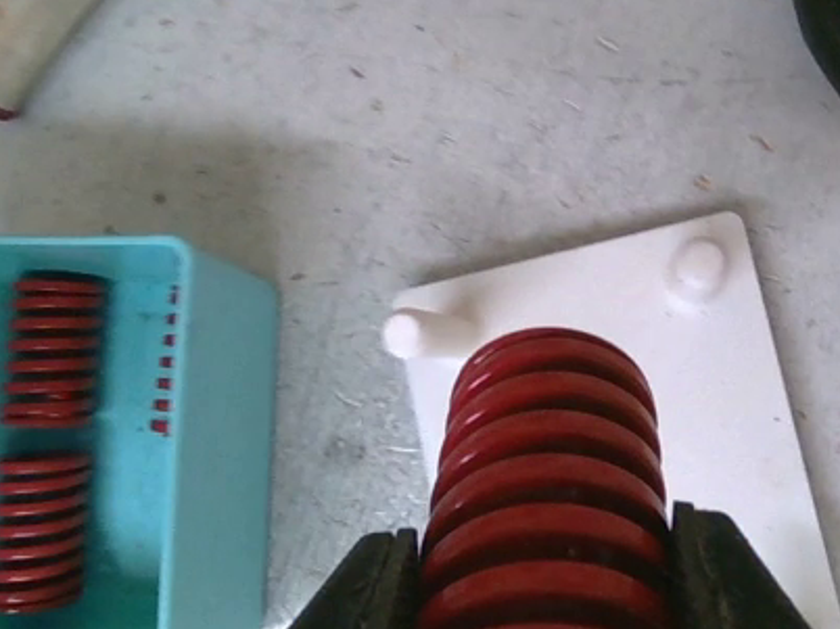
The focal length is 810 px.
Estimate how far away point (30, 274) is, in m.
0.284
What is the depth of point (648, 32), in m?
0.286
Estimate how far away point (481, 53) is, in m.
0.294
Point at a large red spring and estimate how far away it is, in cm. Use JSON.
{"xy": [36, 575], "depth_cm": 27.7}
